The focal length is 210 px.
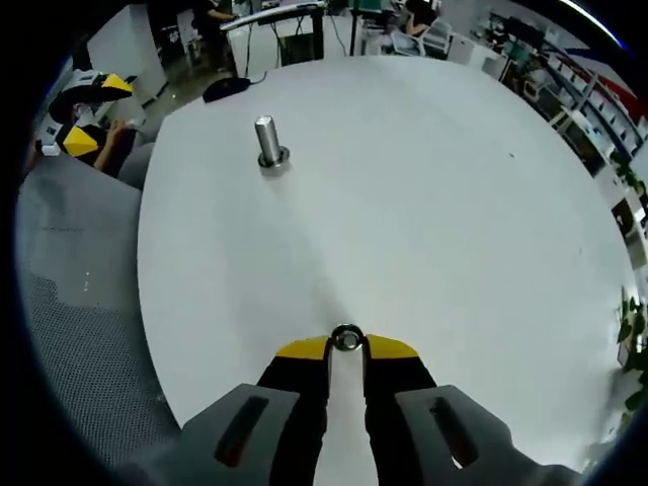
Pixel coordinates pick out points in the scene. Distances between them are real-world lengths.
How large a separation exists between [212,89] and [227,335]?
18.32 inches

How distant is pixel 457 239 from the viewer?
189mm

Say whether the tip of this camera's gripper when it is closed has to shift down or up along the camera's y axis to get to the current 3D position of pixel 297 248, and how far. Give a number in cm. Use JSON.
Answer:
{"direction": "up", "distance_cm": 5.0}

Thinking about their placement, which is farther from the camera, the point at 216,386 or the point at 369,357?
the point at 216,386

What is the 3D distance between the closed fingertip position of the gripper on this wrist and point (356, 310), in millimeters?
34

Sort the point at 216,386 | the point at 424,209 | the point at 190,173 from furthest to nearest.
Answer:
the point at 190,173 → the point at 424,209 → the point at 216,386

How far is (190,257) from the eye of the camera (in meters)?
0.176

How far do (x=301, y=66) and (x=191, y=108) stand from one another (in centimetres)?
27.5

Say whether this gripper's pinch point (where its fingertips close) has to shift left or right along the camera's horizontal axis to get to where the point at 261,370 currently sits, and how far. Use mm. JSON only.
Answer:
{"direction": "left", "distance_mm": 72}

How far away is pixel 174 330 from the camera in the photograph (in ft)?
0.475

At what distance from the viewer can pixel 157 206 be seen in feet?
0.670

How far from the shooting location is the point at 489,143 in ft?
0.885

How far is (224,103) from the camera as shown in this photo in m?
0.309

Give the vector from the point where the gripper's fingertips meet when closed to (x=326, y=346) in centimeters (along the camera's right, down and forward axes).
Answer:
(-1.7, -0.7, -3.7)

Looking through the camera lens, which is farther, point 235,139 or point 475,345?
point 235,139

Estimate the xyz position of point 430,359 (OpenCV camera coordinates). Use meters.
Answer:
(0.074, 0.095, 0.143)

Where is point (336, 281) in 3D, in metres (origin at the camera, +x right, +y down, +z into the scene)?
(-0.002, 0.032, 0.171)

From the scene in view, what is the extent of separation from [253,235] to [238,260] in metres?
0.028

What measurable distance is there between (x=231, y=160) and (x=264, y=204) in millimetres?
94

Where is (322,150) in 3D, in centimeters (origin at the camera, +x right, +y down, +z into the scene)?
(-1.9, -10.9, 23.6)

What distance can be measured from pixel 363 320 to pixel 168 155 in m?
0.376

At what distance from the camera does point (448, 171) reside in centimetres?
22.9

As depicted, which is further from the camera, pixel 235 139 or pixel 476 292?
pixel 235 139

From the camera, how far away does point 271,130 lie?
17.6cm

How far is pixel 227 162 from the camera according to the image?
0.755 feet

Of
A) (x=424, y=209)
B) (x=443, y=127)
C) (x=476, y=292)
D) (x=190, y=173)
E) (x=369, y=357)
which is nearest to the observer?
(x=369, y=357)

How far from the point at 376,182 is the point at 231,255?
6.31 inches
